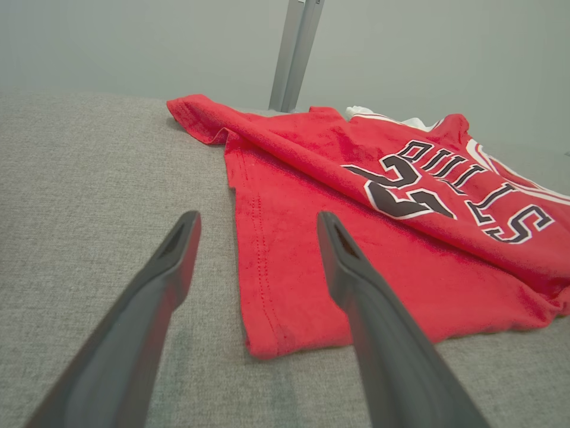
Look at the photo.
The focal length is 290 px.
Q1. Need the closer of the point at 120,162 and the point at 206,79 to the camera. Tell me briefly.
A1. The point at 120,162 is in front.

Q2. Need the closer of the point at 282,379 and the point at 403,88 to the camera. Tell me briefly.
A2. The point at 282,379 is in front.

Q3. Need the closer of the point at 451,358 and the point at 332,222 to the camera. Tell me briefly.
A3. The point at 332,222 is in front.

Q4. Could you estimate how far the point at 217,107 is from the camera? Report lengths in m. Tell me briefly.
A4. Roughly 0.263 m.

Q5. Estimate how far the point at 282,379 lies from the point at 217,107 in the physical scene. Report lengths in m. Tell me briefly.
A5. Around 0.226 m, point to point.

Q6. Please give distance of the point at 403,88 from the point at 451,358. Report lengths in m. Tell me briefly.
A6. About 0.726 m.

